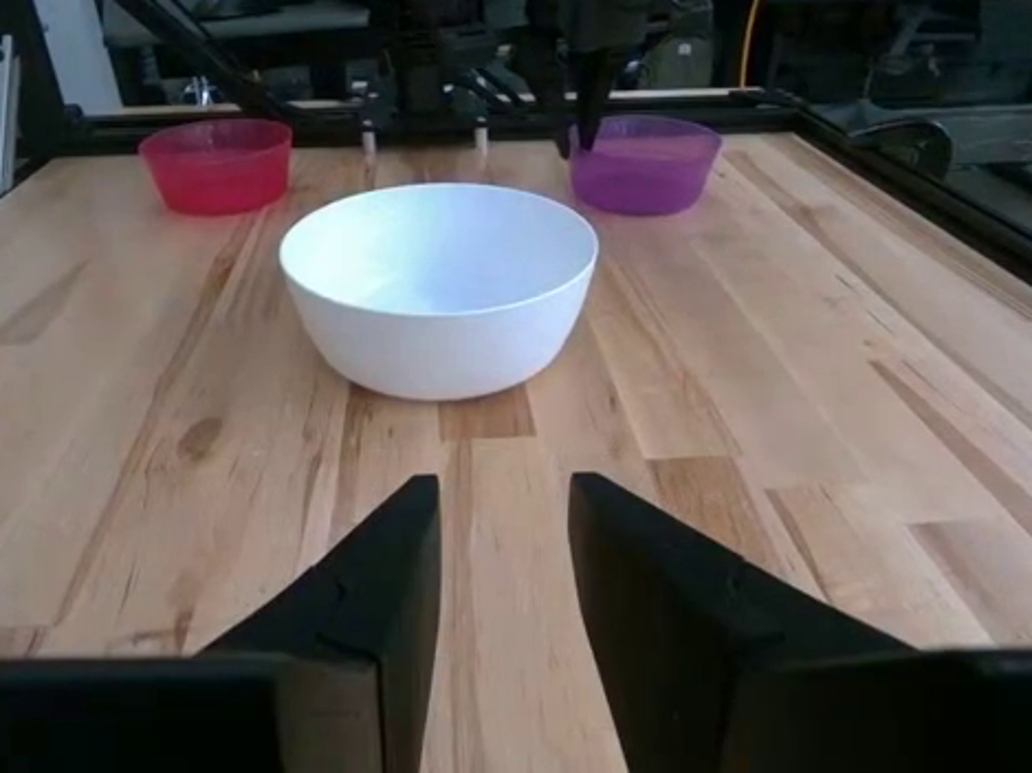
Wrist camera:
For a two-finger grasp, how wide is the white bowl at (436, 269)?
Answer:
0.136m
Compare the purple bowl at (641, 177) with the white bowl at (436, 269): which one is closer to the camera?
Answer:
the white bowl
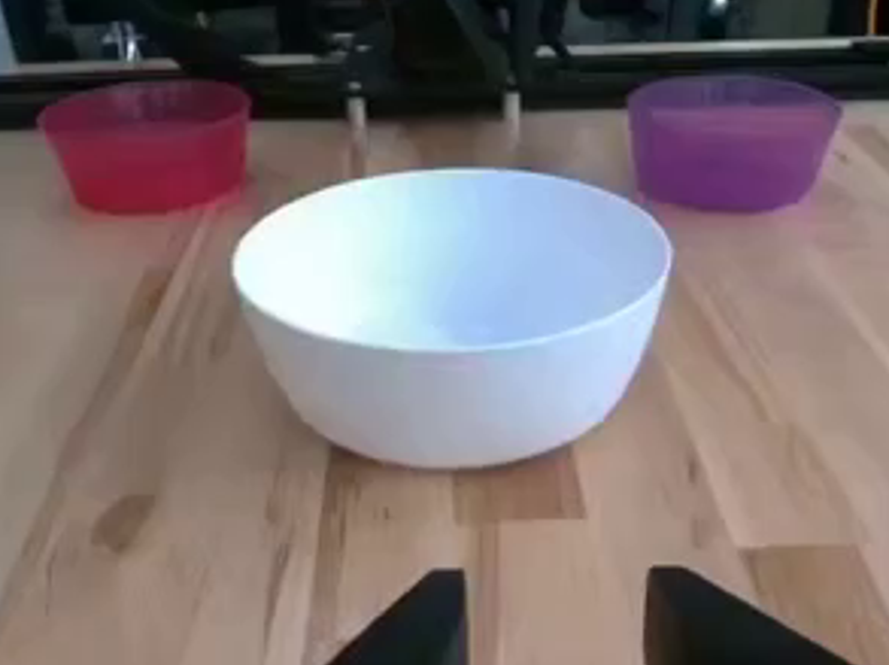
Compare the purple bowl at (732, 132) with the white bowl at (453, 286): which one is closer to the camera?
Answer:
the white bowl
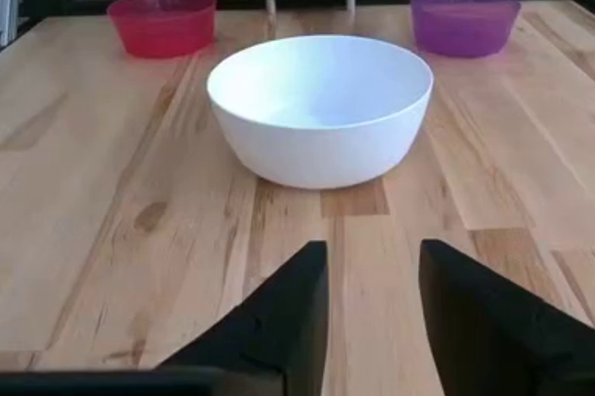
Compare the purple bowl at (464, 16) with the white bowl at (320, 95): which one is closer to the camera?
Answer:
the white bowl
